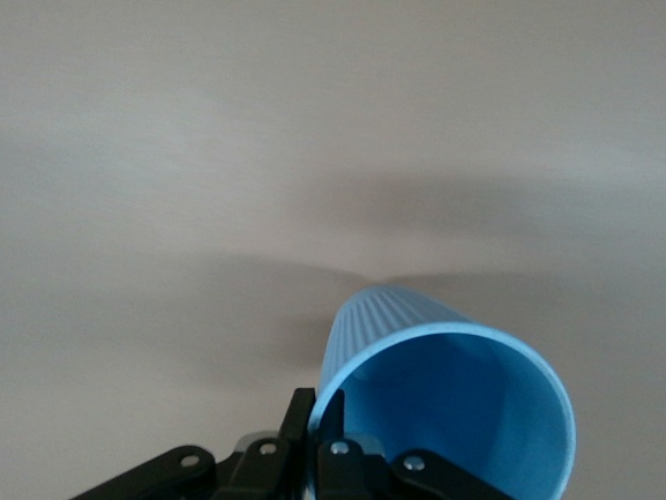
- Which of these two is further from the camera: the spot at pixel (451, 441), the spot at pixel (554, 59)?
- The spot at pixel (554, 59)
- Are the camera and the spot at pixel (334, 270) separated by more than 6 in?
- Yes
- Please tell me the depth of the spot at pixel (420, 379) as seen from the camera. [inches]
- Approx. 9.4 in
- How far is the spot at pixel (434, 438) from where the picture was taken? [inches]
- Approx. 7.7 in
- Depth to the spot at pixel (427, 489), please. [inches]
- Approx. 3.9 in
- I'm wondering how far the spot at pixel (451, 441) is from the spot at pixel (427, 489). [inches]
- Approx. 3.8 in
- What depth would a depth sensor at the camera report for the spot at pixel (309, 378)? [inches]
- Approx. 10.5 in
- Please compute the straight-line distance between the spot at pixel (554, 59) and the spot at pixel (334, 270). [inches]
- Approx. 6.6 in
